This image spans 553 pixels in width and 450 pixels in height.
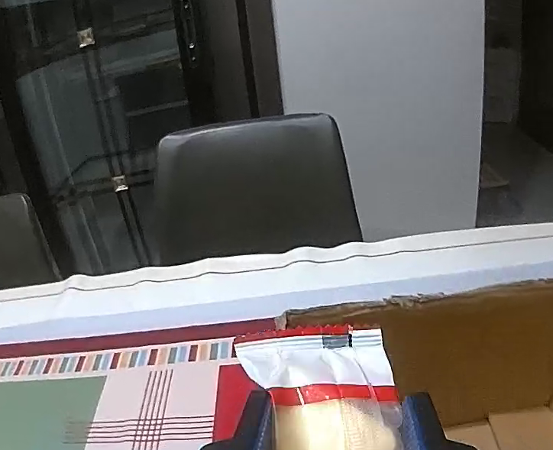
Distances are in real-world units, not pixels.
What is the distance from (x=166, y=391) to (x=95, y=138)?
1.25m

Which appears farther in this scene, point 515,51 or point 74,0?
point 515,51

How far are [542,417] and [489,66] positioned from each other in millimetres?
3369

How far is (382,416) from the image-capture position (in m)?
0.11

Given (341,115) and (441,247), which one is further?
(341,115)

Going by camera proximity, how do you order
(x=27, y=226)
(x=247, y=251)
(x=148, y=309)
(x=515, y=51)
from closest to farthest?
1. (x=148, y=309)
2. (x=27, y=226)
3. (x=247, y=251)
4. (x=515, y=51)

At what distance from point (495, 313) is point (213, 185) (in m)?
0.69

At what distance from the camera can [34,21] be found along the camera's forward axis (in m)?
1.30

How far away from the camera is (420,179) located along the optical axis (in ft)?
4.69

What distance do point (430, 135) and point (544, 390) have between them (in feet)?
3.70

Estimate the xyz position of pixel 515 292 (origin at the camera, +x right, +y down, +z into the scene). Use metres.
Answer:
(0.166, 0.045, 0.296)

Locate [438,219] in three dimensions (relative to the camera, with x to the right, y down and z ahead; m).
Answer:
(0.535, -0.025, 1.495)

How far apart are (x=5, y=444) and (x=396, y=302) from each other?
17.44 inches

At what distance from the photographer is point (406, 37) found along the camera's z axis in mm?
1224

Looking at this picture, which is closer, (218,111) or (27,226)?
(27,226)

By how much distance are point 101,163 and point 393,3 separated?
3.494 ft

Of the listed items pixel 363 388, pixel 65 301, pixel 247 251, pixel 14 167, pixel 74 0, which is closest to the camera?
pixel 363 388

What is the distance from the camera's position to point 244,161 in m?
0.91

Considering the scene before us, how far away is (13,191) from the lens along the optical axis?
1.62 meters

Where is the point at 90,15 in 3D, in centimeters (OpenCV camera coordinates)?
(-59.7, -66.8, 130.1)

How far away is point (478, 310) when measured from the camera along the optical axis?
0.30 metres

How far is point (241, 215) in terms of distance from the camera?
0.92 meters

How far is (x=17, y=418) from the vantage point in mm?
450
